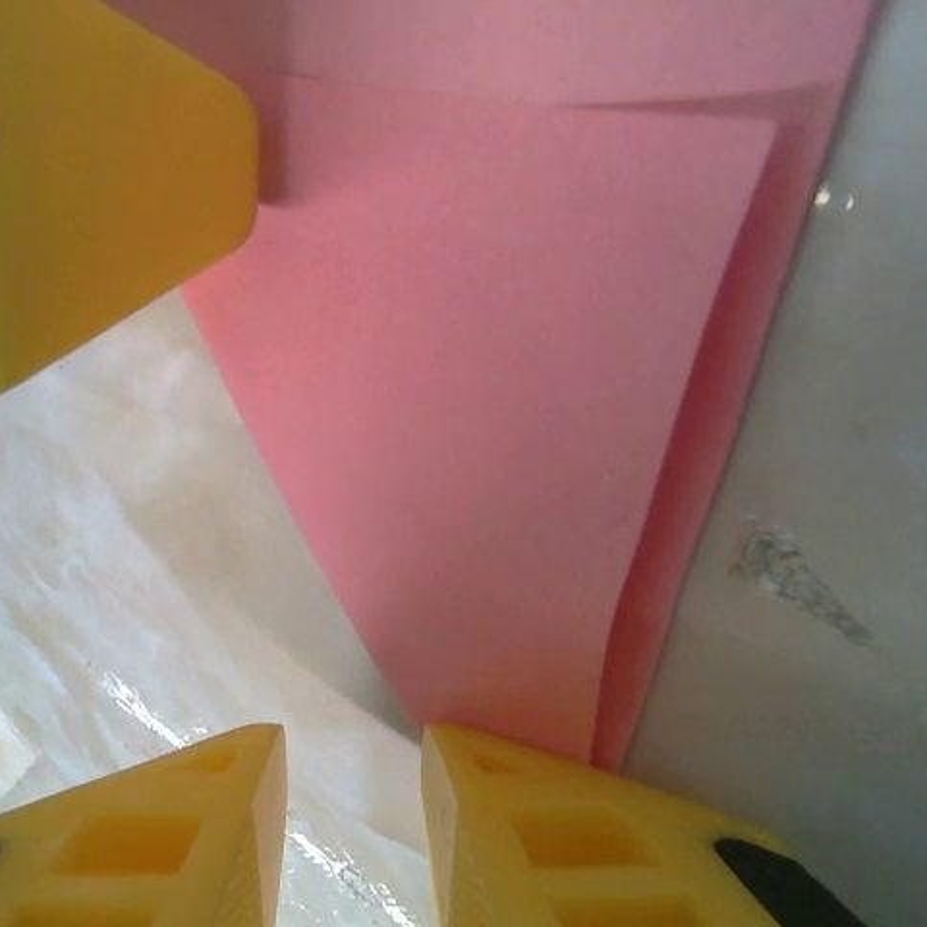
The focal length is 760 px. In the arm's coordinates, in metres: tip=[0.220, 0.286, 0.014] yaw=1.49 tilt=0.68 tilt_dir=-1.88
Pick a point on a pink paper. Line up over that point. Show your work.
Pink paper: at (454, 327)
Going straight down, the gripper lands at: (385, 736)
Gap right in the image ≈ 0.009 m
Gap up in the image ≈ 0.053 m
Image right, in the arm's axes = (cos(yaw), sin(yaw)) = (cos(1.49), sin(1.49)) = (0.081, 0.997)
Image up, in the arm's axes = (-sin(yaw), cos(yaw)) = (-0.997, 0.081)
Move = gap right × image right + gap up × image up = 0.009 × (0.081, 0.997) + 0.053 × (-0.997, 0.081) = (-0.052, 0.013) m
Goal = tip + move = (0.220, 0.286) + (-0.052, 0.013) = (0.168, 0.299) m
Distance to move = √((-0.052)² + 0.013²) = 0.054 m
Lined up before the move (within 0.02 m)? 0.054 ≥ 0.02, so no
